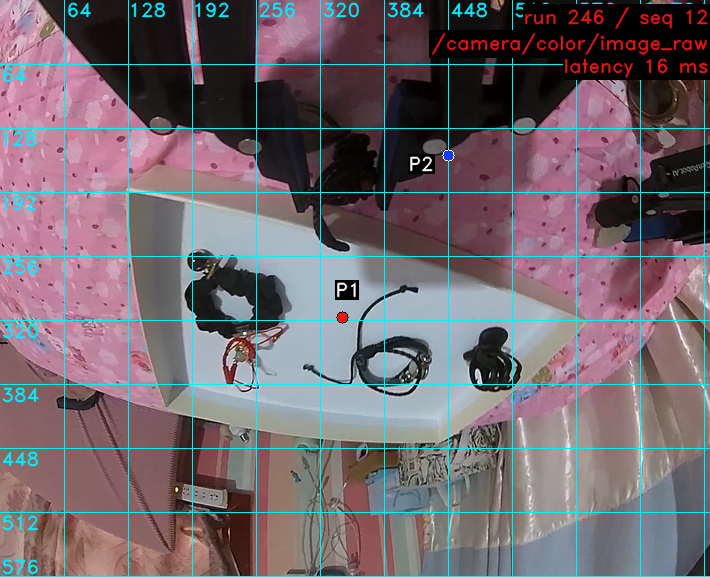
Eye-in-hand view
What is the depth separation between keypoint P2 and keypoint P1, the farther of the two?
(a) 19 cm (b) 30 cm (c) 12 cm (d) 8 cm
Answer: d
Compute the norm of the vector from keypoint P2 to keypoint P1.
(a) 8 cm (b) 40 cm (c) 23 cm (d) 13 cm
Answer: d
